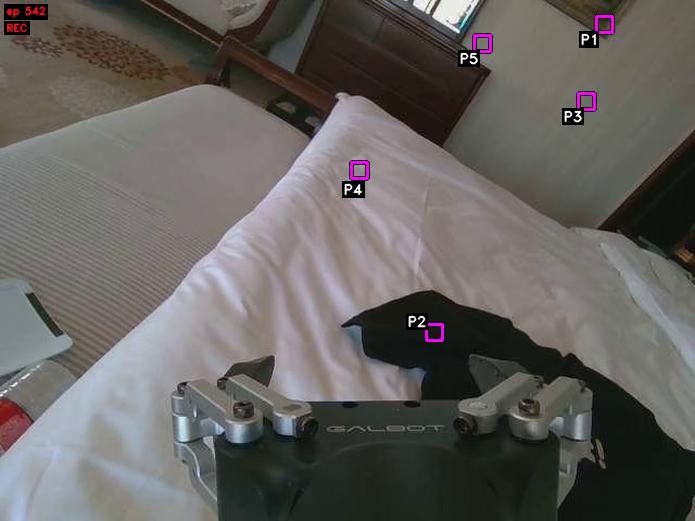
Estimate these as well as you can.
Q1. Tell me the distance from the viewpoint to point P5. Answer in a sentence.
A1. Seen from the camera, point P5 lies at a depth of 3.05 m.

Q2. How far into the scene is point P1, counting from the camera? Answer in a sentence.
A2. In camera coordinates, point P1 has a depth of 2.86 m.

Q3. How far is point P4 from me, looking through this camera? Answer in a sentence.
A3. The photo places point P4 at a depth of 1.05 m.

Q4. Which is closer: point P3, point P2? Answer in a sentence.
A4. Comparing point P3 with point P2, the nearer to the camera is point P2.

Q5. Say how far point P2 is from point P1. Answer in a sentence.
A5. A straight line from point P2 to point P1 would be 3.25 m long.

